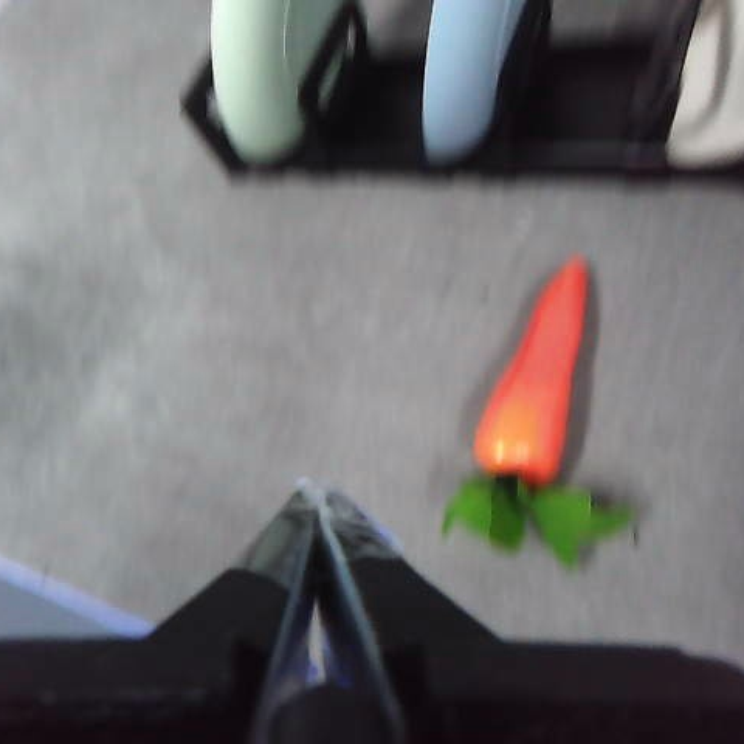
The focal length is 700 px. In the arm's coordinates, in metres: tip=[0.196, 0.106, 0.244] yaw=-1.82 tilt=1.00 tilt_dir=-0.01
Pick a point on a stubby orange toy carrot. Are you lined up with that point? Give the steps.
Stubby orange toy carrot: at (520, 437)
Spot straight below the gripper: (493, 695)
Gap right in the image ≈ 0.032 m
Gap up in the image ≈ 0.105 m
Image right, in the arm's axes = (cos(yaw), sin(yaw)) = (cos(-1.82), sin(-1.82)) = (-0.247, -0.969)
Image up, in the arm's axes = (-sin(yaw), cos(yaw)) = (0.969, -0.247)
Move = gap right × image right + gap up × image up = 0.032 × (-0.247, -0.969) + 0.105 × (0.969, -0.247) = (0.094, -0.057) m
New position = tip + move = (0.196, 0.106) + (0.094, -0.057) = (0.290, 0.049) m
Distance to move = √(0.094² + (-0.057)²) = 0.110 m
Lined up (within 0.02 m)? 0.110 ≥ 0.02, so no
